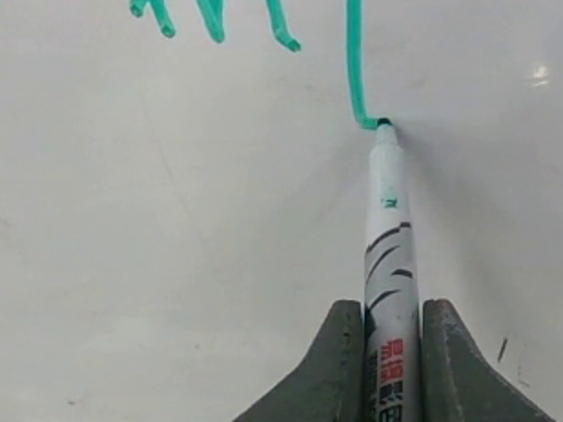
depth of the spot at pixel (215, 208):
8.3 inches
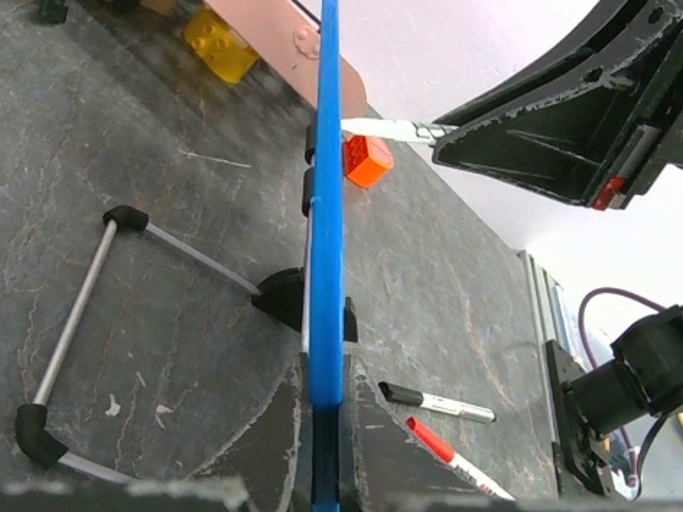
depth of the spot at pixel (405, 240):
24.2 inches
